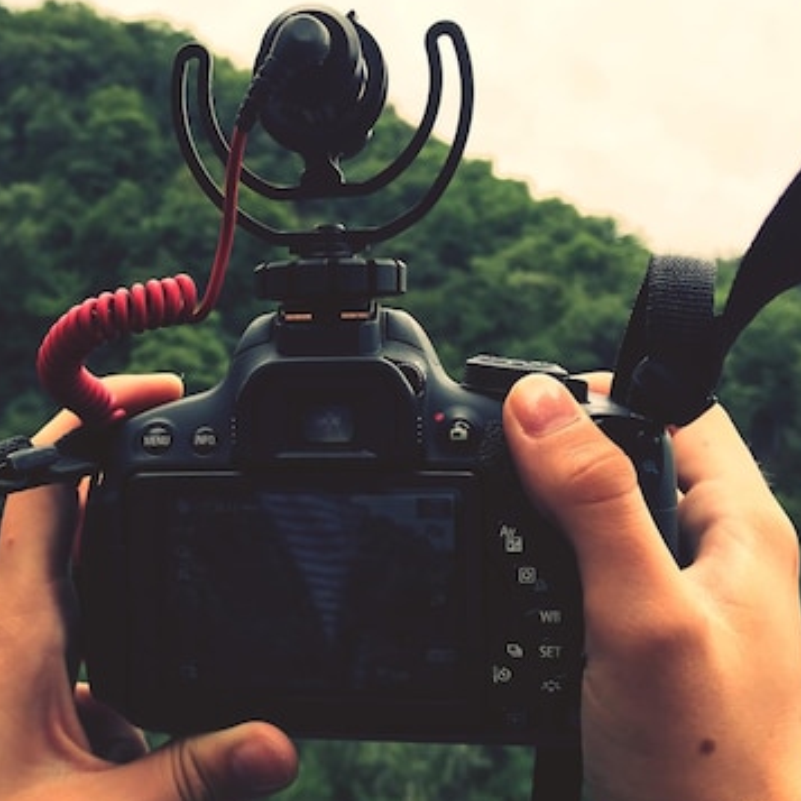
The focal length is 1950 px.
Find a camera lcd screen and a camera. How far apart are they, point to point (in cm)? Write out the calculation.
Camera lcd screen: at (312, 586), depth: about 42.8 cm
Camera: at (339, 488), depth: about 42.7 cm
Difference in the image plane: about 2.2 cm
Depth difference = 42.8 - 42.7 = 0.1 cm
Distance = sqrt(difference in the image plane^2 + depth difference^2) = sqrt(2.2^2 + 0.1^2) = 2.2 cm
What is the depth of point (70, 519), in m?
0.455
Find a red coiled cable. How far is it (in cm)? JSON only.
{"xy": [131, 315], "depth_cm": 42.9}
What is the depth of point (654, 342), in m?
0.410
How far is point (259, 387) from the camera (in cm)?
43.3
